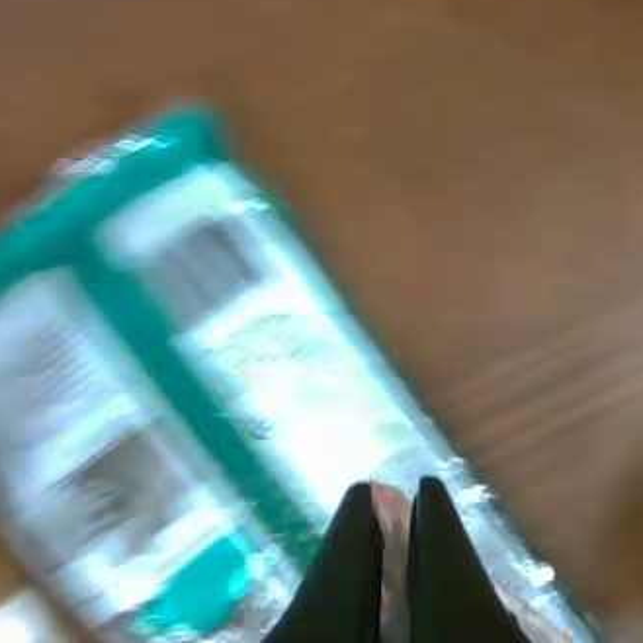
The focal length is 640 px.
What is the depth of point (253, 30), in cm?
25.4
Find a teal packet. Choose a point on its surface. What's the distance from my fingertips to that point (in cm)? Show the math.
Where the fingertips would meet: pixel (396, 517), depth: about 9.5 cm
Teal packet: pixel (155, 397), depth: about 21.9 cm
Ahead = object depth - fingertip depth = 21.9 - 9.5 = 12.4 cm
Right of the fingertips: about -8.5 cm
Down from the fingertips: about 0.3 cm
Distance = sqrt(ahead^2 + right^2 + down^2) = sqrt(12.4^2 + (-8.5)^2 + 0.3^2) = 15.0 cm
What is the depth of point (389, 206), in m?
0.259
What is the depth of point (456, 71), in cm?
26.8
